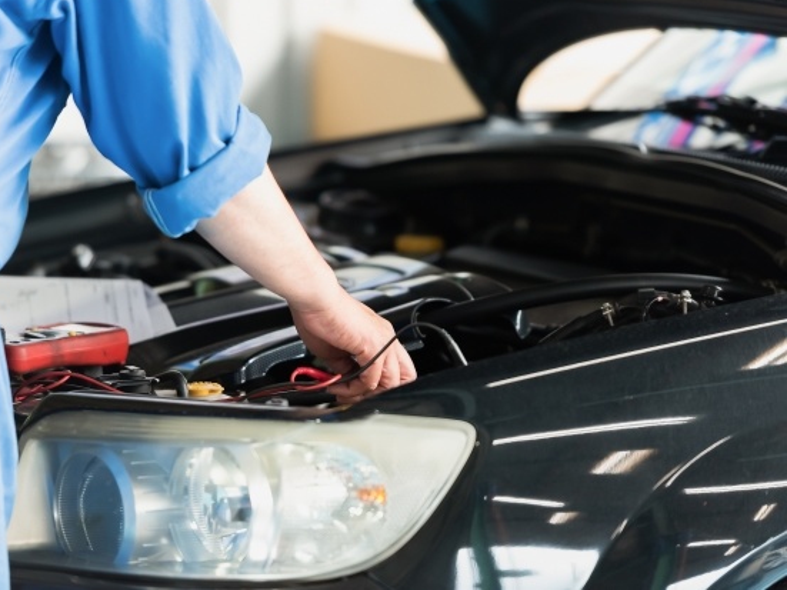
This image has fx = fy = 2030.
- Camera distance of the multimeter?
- around 2.37m
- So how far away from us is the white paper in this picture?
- around 2.72m
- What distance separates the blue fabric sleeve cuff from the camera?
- around 2.04m
